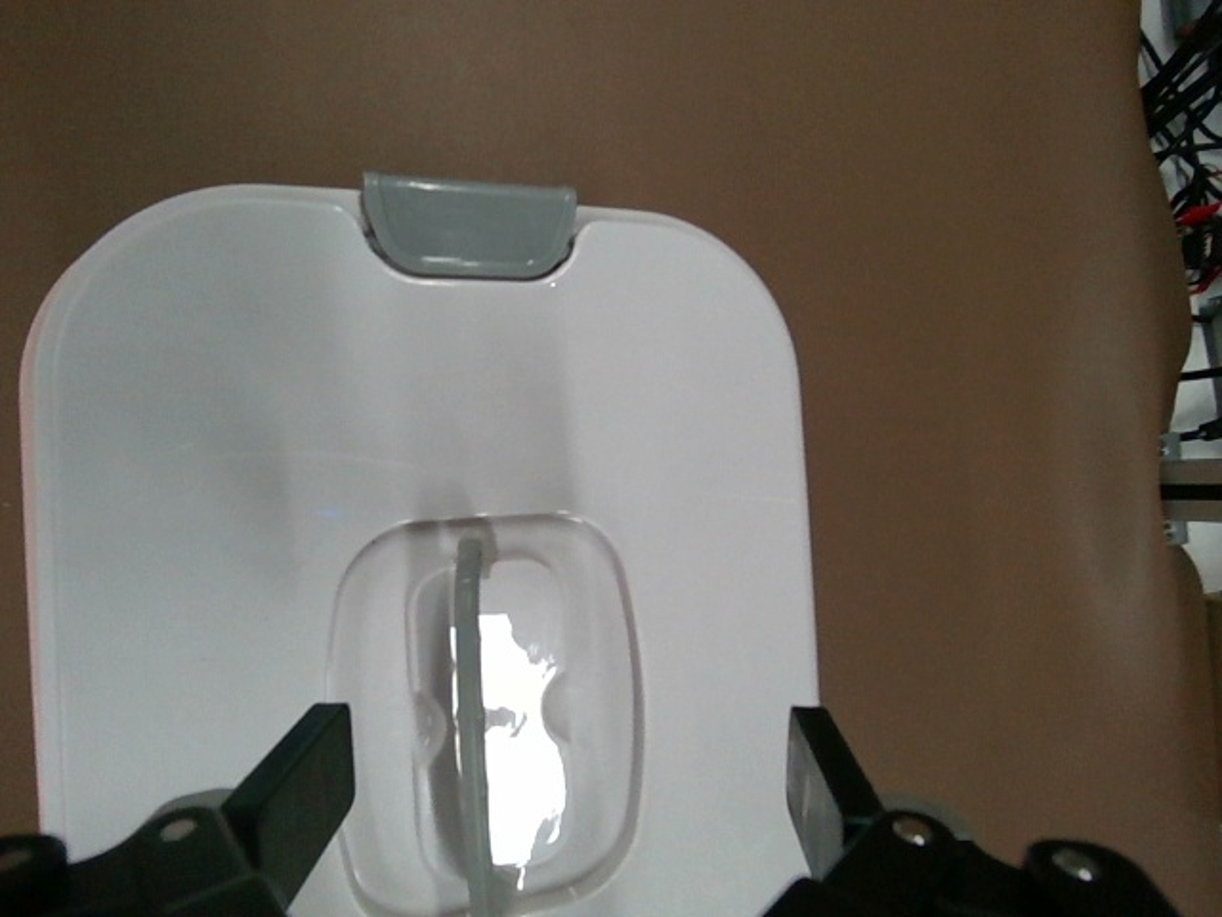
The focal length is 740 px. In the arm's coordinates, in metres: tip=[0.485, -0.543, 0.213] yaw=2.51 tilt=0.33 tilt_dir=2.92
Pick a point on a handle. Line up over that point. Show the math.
Handle: at (478, 725)
Where the gripper would land: (519, 678)
Error right in the picture ≈ -0.014 m
Error up in the picture ≈ -0.010 m
Picture right, in the arm's axes = (cos(yaw), sin(yaw)) = (cos(2.51), sin(2.51)) = (-0.807, 0.590)
Picture up, in the arm's axes = (-sin(yaw), cos(yaw)) = (-0.590, -0.807)
Move = error right × picture right + error up × picture up = -0.014 × (-0.807, 0.590) + (-0.010) × (-0.590, -0.807) = (0.017, 0.000) m
New position = tip + move = (0.485, -0.543) + (0.017, 0.000) = (0.502, -0.543) m
Distance to move = √(0.017² + 0.000²) = 0.017 m
Lined up to begin with (within 0.02 m)? 0.017 < 0.02, so yes
